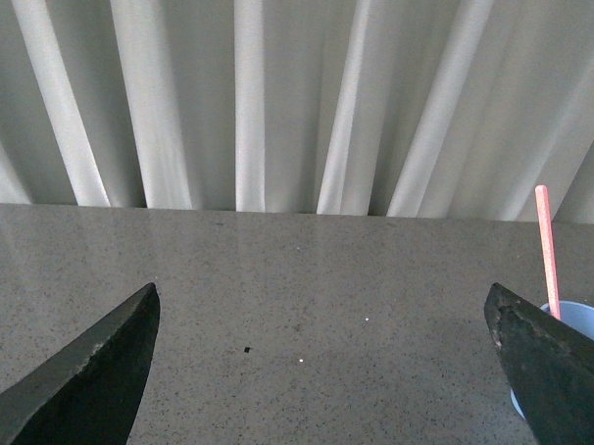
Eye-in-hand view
[request] How far is the blue cup at pixel (577, 315) in front of your fingers, counting only the direction they point? Answer in a sentence.
[reply] The remaining forward travel before the fingers are even with the blue cup at pixel (577, 315) is 17.3 cm.
[request] As the gripper's camera sees it, which way, up or down, to aim at the blue cup at pixel (577, 315)? Answer in a sentence.
[reply] Judging by the wrist camera, the tool tip reaches alignment with the blue cup at pixel (577, 315) by moving down.
[request] Left or right: which way must the jaws travel to line up with the blue cup at pixel (577, 315)? Answer in a sentence.
[reply] To bring the tool in line with the blue cup at pixel (577, 315), nudge it right.
